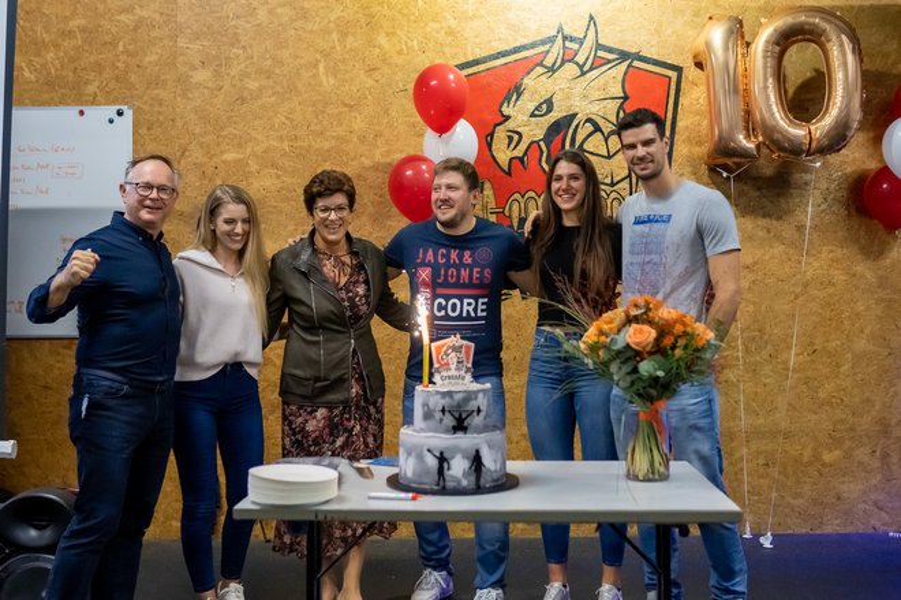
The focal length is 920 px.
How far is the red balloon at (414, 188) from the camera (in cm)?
395.3
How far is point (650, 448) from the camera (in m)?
2.387
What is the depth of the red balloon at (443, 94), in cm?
390.0
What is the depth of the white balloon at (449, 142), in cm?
402.7
